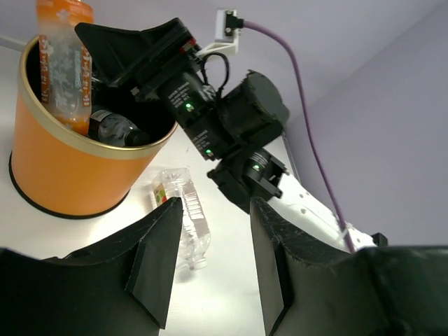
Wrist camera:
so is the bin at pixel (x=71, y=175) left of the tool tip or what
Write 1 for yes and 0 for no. 1
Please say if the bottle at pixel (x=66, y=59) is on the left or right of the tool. left
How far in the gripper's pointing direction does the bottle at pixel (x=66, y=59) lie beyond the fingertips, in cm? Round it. 23cm
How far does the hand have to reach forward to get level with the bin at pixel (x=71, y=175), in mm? 167mm
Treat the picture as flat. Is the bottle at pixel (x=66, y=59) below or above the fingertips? above
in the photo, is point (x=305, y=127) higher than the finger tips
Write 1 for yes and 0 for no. 1
